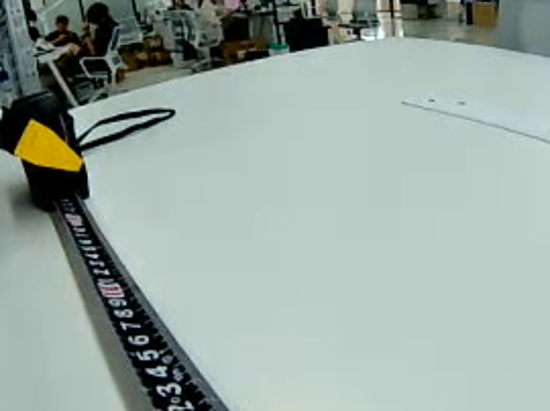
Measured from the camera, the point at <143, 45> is 5.395 m away.
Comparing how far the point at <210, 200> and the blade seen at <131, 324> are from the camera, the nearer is the blade seen at <131, 324>.
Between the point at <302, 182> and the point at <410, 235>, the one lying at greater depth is the point at <302, 182>.
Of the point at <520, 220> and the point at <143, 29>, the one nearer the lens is the point at <520, 220>.
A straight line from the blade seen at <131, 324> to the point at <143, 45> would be 5.939 m long.
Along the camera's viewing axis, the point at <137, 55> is 5.392 m out.
